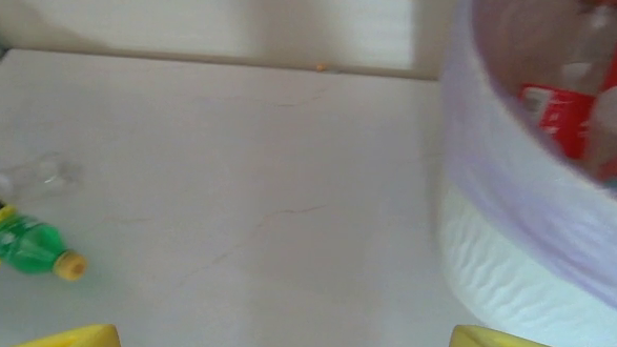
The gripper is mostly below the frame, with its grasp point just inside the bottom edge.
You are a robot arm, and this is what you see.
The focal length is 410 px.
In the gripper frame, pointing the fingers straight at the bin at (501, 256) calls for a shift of 0.141 meters right and 0.081 meters down.
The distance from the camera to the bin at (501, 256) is 0.265 meters.
